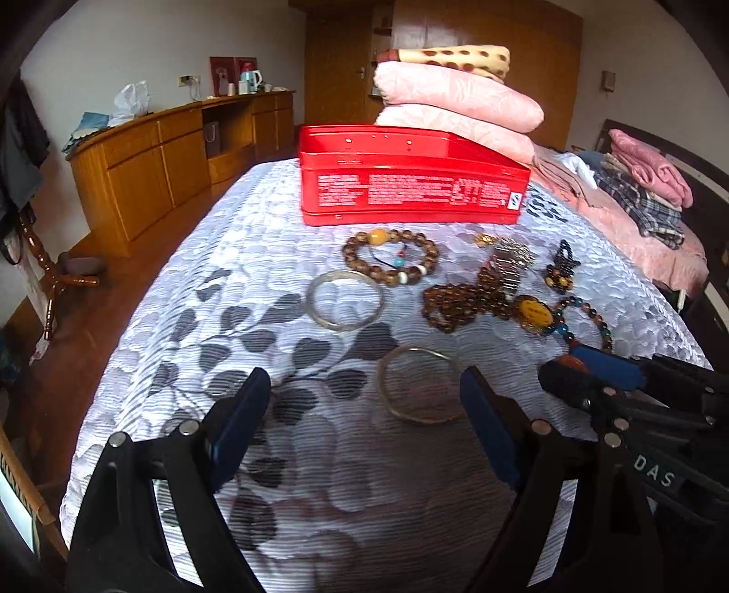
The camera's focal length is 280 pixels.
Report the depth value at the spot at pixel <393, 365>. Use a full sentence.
The z-distance from the camera to the spot at pixel <393, 365> is 14.1 cm.
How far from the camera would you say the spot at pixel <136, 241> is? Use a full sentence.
From the lens, the spot at pixel <136, 241> is about 107.9 cm away.
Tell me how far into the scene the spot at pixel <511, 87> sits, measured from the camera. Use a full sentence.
The camera sees the spot at pixel <511, 87> at a depth of 228.0 cm.
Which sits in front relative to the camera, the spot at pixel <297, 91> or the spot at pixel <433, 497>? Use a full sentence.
Of the spot at pixel <297, 91> and the spot at pixel <433, 497>, the shallower in depth is the spot at pixel <433, 497>.
